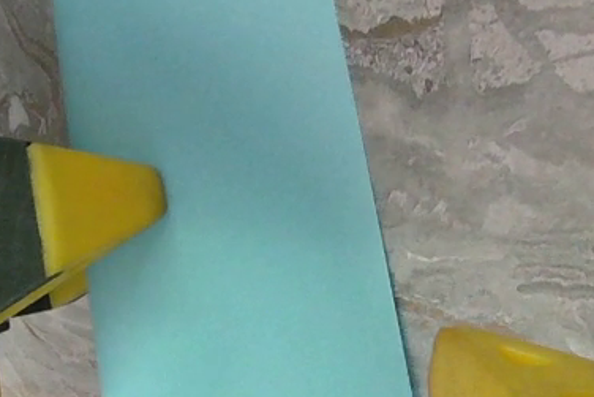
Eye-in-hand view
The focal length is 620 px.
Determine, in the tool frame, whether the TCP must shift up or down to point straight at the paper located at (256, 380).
down

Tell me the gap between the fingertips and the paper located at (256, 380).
around 9.4 centimetres

